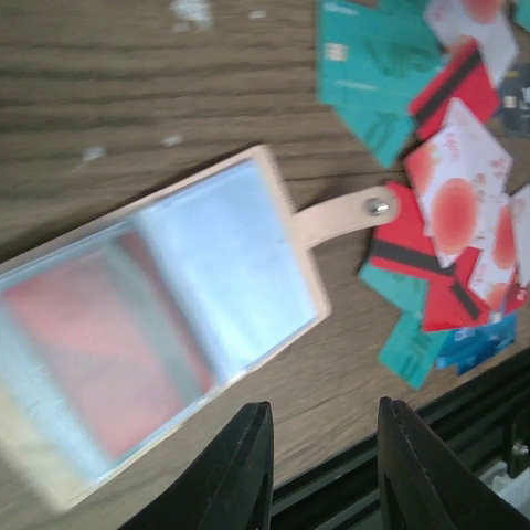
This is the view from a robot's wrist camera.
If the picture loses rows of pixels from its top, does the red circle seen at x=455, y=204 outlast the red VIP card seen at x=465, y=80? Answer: yes
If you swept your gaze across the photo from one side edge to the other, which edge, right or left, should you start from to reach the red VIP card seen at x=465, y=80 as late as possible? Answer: left
